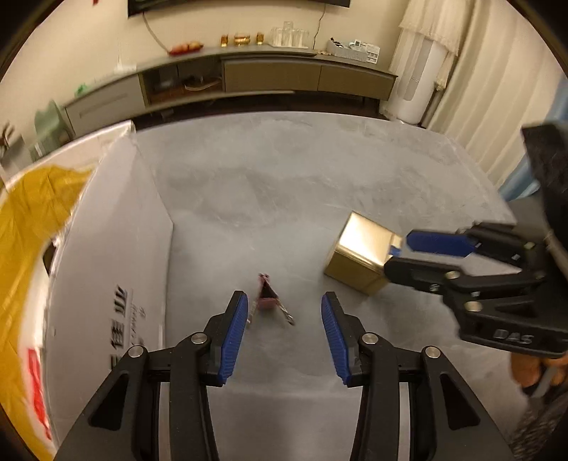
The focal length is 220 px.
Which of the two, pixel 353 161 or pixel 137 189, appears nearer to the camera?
pixel 137 189

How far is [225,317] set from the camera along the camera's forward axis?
3.60 inches

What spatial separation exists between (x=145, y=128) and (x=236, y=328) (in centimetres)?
160.7

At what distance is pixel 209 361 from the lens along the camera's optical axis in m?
0.067

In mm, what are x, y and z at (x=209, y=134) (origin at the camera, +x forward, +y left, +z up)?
(303, 118, 168)

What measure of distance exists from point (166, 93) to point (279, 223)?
1.340m

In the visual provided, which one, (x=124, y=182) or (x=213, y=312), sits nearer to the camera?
(x=124, y=182)

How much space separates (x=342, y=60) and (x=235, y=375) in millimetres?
1620

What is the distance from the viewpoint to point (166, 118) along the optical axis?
3.859ft

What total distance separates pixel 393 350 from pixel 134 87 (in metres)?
1.488

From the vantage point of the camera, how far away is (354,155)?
0.302 m

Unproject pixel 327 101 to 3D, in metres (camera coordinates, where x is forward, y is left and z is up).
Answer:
(1.382, -0.325, 1.043)

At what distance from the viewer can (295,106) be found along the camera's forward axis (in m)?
1.288

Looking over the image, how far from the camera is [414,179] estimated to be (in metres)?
0.292

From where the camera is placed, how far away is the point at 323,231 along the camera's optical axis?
0.222 meters

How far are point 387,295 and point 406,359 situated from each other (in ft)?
0.437

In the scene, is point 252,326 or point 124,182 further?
point 252,326

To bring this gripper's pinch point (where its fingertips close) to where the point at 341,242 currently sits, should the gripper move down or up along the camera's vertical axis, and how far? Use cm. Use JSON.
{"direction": "up", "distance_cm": 3.3}

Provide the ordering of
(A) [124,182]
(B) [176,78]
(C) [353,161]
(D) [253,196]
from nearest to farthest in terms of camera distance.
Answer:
(A) [124,182] < (D) [253,196] < (C) [353,161] < (B) [176,78]

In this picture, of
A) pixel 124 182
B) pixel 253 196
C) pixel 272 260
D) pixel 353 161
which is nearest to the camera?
pixel 124 182

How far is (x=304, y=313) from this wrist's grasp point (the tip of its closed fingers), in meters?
0.055

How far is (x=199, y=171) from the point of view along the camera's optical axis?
0.834ft

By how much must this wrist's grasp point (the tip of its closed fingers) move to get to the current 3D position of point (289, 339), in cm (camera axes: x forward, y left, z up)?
(3.2, -0.4, -4.5)

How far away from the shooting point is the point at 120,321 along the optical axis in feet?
0.274

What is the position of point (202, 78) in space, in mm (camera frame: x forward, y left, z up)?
(1071, 535, 1064)

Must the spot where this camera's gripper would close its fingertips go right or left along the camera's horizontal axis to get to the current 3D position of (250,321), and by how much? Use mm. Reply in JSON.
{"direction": "left", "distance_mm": 27}

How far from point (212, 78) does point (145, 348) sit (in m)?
1.533
